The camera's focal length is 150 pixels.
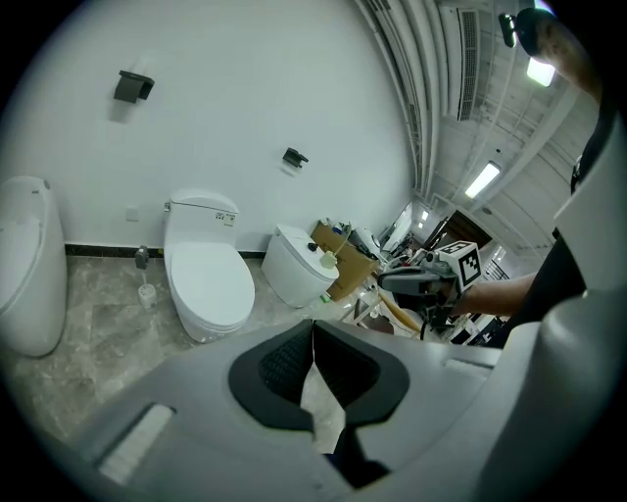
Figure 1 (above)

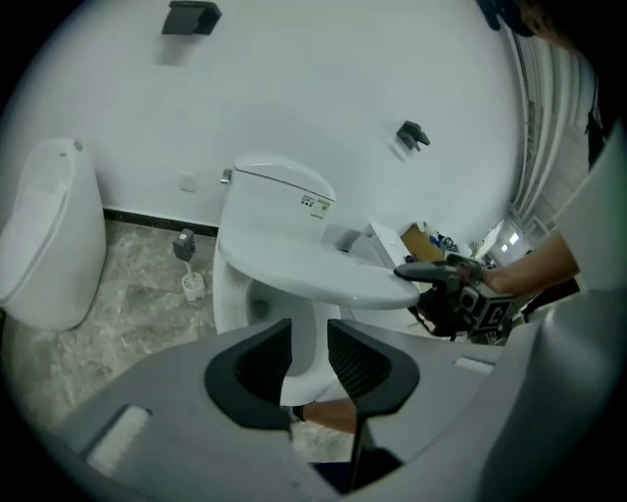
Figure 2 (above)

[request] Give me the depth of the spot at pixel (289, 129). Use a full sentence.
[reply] The camera sees the spot at pixel (289, 129) at a depth of 0.6 m.
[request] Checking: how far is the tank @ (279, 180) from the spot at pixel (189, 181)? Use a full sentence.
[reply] The vector from the tank @ (279, 180) to the spot at pixel (189, 181) has a length of 0.6 m.
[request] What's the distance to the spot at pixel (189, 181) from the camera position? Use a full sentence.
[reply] Looking through the camera, the spot at pixel (189, 181) is about 0.6 m away.
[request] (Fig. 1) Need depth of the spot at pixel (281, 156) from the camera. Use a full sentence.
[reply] From where the picture was taken, the spot at pixel (281, 156) is about 1.1 m away.
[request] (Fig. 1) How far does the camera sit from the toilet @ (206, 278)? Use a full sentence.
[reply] The toilet @ (206, 278) has a depth from the camera of 0.5 m.
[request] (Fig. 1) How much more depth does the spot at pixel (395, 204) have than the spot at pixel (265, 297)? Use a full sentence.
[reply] Depth-wise, the spot at pixel (395, 204) exceeds the spot at pixel (265, 297) by 2.2 m.
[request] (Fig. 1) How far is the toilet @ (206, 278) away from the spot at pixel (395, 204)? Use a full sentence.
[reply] The segment joining the toilet @ (206, 278) and the spot at pixel (395, 204) has a length of 4.1 m.
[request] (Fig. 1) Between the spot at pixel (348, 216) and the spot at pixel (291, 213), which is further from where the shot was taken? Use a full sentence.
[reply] Of the pair the spot at pixel (291, 213) and the spot at pixel (348, 216), the one farther out is the spot at pixel (348, 216).
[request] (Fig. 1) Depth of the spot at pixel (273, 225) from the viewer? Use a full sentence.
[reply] The spot at pixel (273, 225) appears at a camera distance of 1.5 m.
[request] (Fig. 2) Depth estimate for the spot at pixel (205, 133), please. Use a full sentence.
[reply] The spot at pixel (205, 133) appears at a camera distance of 0.5 m.
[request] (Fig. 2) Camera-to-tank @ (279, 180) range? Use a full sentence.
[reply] In camera coordinates, the tank @ (279, 180) has a depth of 0.4 m.
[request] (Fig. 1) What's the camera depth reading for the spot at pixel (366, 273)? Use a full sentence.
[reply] The distance between the lens and the spot at pixel (366, 273) is 1.8 m.
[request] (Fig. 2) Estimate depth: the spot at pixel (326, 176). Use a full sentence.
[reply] The z-distance from the camera to the spot at pixel (326, 176) is 0.8 m.
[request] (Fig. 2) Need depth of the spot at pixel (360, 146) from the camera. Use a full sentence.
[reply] Relative to the camera, the spot at pixel (360, 146) sits at a depth of 0.7 m.
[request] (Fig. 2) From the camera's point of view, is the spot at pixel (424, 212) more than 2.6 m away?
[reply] Nope.
